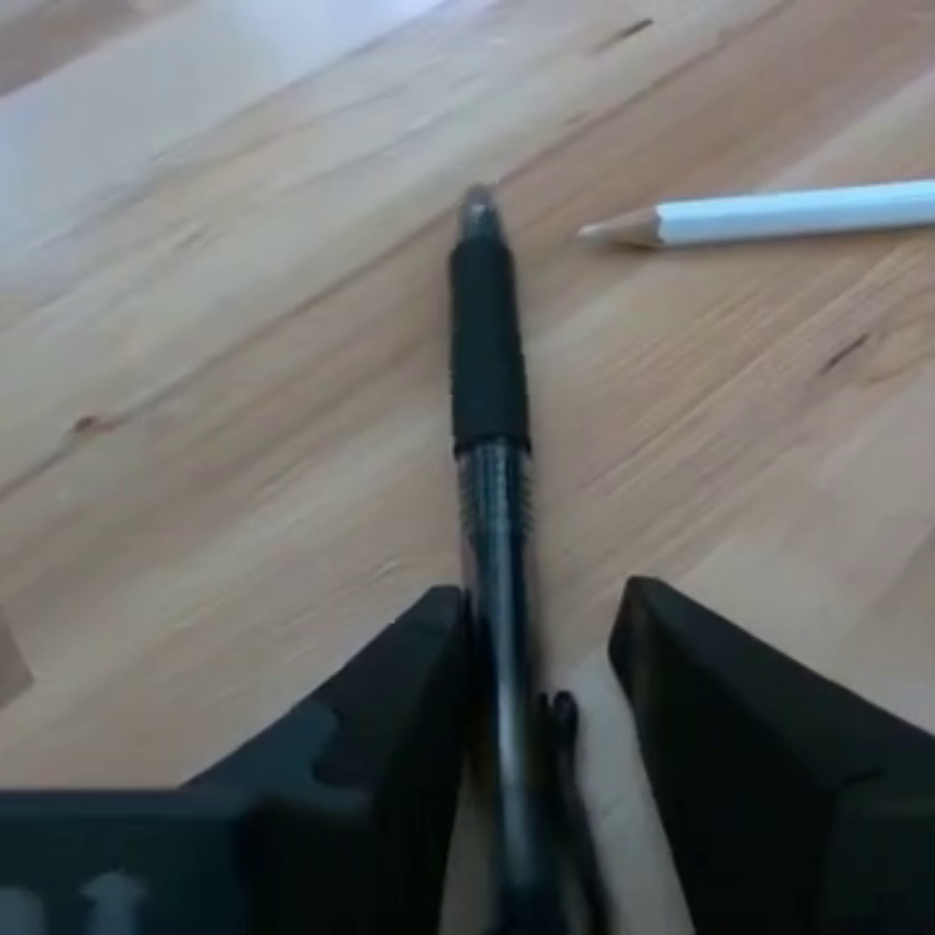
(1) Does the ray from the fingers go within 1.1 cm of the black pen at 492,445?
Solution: no
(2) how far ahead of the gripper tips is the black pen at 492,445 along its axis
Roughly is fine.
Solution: about 1 cm
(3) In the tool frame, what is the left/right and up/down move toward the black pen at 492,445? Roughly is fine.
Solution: 1 cm to the left, 2 cm up
